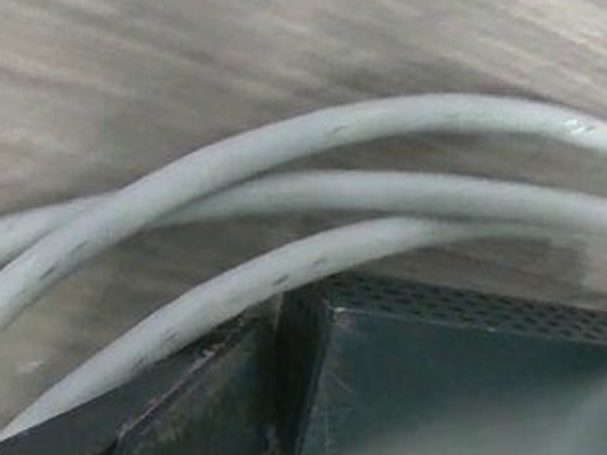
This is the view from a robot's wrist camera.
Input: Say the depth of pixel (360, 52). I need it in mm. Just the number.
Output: 147
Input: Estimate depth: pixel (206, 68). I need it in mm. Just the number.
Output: 142
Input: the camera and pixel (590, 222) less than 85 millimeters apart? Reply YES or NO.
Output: NO
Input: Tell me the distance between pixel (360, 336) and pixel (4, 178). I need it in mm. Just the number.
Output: 58
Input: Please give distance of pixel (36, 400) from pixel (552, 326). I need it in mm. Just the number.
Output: 84
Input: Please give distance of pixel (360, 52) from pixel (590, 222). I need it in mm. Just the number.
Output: 54
